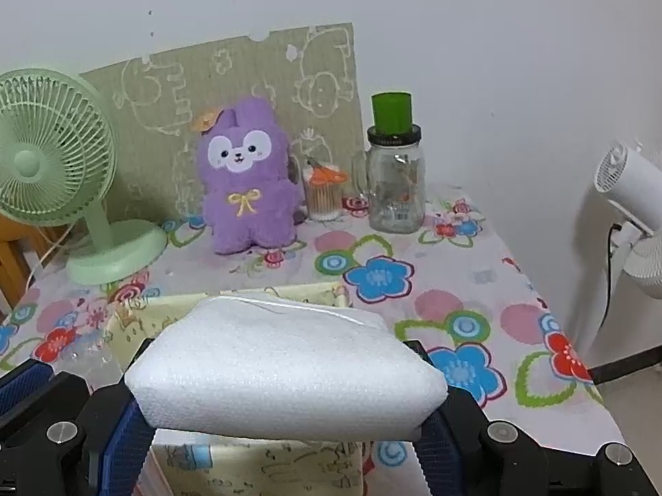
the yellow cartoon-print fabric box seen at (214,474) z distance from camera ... 22.3 cm
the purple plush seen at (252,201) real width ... 12.1 cm
